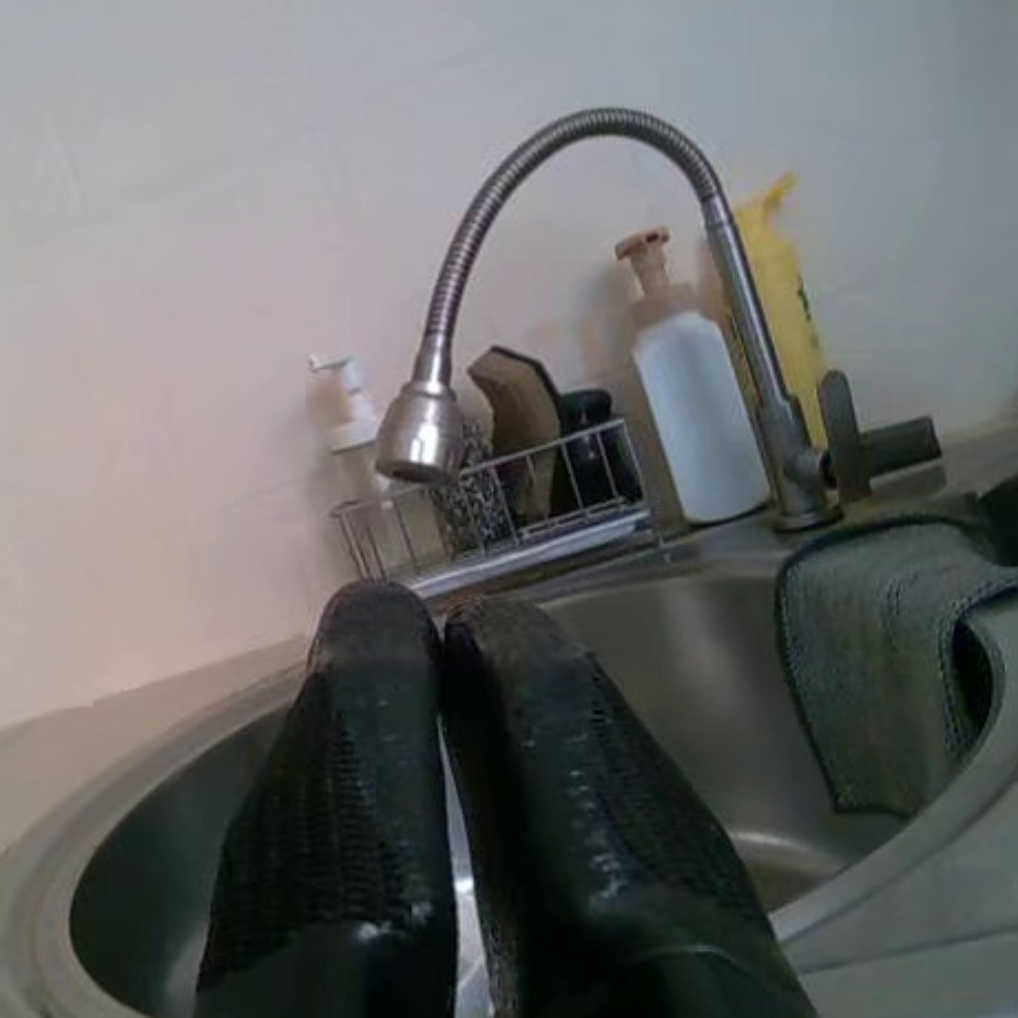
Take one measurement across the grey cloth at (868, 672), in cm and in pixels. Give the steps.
True size ≈ 13.1 cm
Edge pixels: (821, 760), (951, 521)
Size in the image = √((951 − 821)² + (760 − 521)²) = 272 px
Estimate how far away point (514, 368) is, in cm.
57.1
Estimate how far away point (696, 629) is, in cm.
50.9
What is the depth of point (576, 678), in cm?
7.3
